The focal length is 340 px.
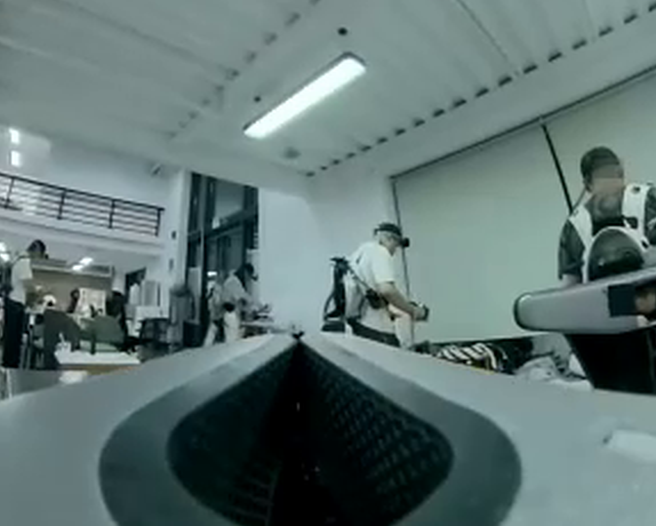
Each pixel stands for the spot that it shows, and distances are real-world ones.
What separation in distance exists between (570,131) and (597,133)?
9.72 inches

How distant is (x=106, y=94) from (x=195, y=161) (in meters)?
1.245

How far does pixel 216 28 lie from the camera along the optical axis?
187.9 centimetres

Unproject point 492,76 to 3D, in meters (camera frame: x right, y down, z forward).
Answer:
(1.535, -1.585, 2.652)

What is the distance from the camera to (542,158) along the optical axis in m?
2.855

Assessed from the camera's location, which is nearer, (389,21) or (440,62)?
(389,21)

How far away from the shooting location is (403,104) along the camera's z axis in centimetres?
304.8

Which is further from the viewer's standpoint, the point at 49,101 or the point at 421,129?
the point at 421,129

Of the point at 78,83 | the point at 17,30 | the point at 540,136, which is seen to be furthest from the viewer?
the point at 540,136

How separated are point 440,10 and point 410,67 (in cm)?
63.8

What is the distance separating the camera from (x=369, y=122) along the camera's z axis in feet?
11.014

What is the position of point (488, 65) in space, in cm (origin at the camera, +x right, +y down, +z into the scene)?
(142.3, -160.4, 249.1)

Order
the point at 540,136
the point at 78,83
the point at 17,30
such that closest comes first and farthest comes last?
1. the point at 17,30
2. the point at 78,83
3. the point at 540,136

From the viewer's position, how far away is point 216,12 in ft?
5.702

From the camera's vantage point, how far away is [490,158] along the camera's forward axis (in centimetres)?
317.9

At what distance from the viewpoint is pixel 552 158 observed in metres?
2.801

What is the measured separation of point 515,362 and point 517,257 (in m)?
0.938

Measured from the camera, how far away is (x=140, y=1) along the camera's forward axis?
1541 millimetres

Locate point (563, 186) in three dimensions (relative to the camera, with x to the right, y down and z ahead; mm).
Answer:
(2121, -564, 2765)

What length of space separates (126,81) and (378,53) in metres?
2.115

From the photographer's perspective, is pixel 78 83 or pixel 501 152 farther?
pixel 501 152

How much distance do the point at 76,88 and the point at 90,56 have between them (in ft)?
1.732

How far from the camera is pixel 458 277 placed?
11.513ft
